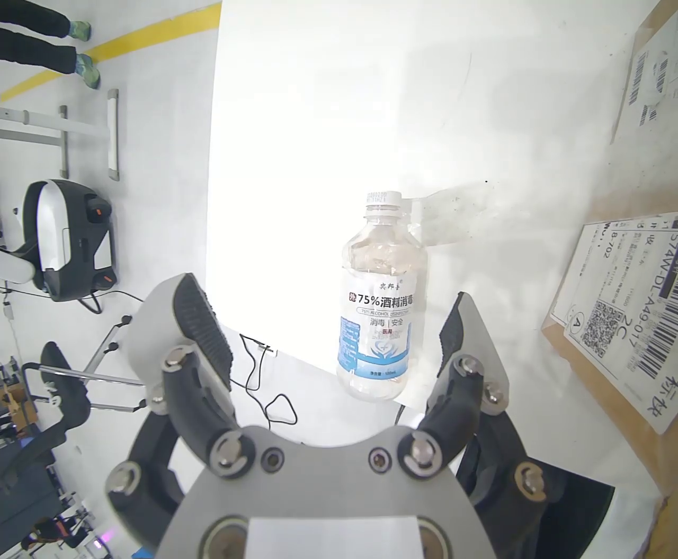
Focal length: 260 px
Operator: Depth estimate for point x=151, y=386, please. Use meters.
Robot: 0.081
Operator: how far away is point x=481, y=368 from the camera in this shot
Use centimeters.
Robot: 8.7
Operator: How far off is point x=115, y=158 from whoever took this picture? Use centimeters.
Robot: 134.7
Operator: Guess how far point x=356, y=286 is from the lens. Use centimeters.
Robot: 20.9
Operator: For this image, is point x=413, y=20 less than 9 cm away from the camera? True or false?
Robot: false
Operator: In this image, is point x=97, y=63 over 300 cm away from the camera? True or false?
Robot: false
